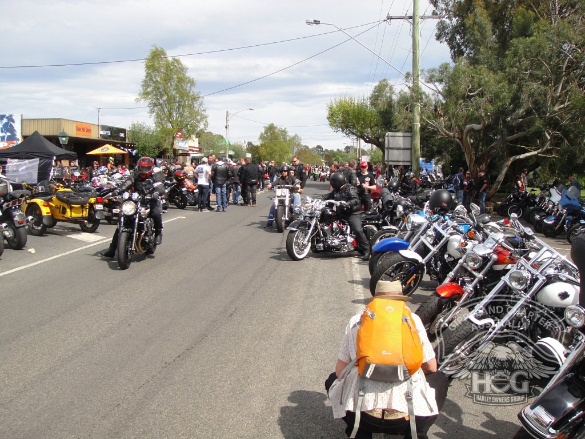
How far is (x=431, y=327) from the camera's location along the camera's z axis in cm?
461

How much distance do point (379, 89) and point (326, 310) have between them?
3201cm

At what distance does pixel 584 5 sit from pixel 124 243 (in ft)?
57.4

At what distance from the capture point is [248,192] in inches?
784

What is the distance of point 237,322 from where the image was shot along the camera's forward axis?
229 inches

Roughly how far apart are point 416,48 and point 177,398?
1842cm

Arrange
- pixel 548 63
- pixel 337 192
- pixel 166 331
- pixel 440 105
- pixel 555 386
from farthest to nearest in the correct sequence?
pixel 440 105 > pixel 548 63 > pixel 337 192 > pixel 166 331 > pixel 555 386

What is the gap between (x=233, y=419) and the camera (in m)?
3.65

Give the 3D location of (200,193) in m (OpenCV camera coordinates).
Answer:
(-3.30, -0.94, 18.22)

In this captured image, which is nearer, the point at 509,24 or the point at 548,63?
the point at 548,63

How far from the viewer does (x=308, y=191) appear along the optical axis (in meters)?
32.0

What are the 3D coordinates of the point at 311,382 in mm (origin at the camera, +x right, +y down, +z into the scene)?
(162, 1376, 4285)

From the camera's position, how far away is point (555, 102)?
1741cm

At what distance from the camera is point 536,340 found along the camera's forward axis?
14.5ft

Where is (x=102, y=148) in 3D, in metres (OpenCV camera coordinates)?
(-10.60, -3.97, 28.23)

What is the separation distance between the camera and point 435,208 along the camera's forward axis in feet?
22.6

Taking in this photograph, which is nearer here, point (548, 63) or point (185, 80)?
point (548, 63)

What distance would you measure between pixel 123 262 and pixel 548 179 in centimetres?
3214

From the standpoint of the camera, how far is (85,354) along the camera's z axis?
482cm

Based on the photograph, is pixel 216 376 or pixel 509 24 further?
pixel 509 24

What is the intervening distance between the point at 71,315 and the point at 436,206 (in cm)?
480

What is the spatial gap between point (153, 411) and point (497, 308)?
2987 mm

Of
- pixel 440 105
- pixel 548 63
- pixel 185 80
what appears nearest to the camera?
pixel 548 63
